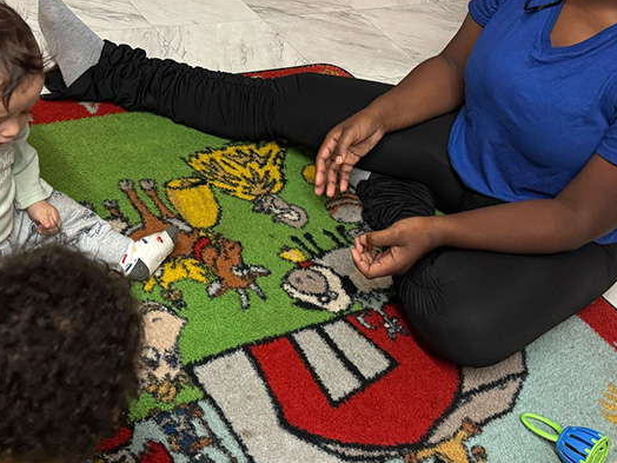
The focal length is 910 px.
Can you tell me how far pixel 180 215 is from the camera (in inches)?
64.8

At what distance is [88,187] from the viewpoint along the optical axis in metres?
1.63

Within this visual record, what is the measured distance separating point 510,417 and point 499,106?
1.70ft

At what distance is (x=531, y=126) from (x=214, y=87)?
675 mm

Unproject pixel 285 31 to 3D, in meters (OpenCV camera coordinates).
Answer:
(-0.06, -0.52, 2.33)

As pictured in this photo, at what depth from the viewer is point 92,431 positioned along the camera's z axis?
813 millimetres

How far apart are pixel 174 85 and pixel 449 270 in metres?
0.70

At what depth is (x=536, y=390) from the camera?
1.55m

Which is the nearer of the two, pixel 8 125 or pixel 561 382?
pixel 8 125

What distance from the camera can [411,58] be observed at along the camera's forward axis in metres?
2.44

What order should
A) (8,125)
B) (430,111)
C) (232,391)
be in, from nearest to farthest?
(8,125)
(232,391)
(430,111)

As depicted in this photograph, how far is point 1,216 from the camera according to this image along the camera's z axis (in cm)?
131

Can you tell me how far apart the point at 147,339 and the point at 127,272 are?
12cm

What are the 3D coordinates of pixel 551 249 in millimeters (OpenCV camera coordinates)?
(398, 29, 1488)

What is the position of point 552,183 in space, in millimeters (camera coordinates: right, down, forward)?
(414, -82, 1537)

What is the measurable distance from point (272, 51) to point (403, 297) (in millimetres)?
922

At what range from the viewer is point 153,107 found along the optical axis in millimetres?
1846

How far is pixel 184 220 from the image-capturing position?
164 centimetres

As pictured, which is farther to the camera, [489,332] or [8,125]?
[489,332]

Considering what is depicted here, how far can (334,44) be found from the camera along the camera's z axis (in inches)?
93.2

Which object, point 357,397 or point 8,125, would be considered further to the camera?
point 357,397

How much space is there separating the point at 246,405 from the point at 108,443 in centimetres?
21

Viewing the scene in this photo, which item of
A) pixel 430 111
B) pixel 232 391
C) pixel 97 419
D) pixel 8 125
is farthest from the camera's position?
pixel 430 111
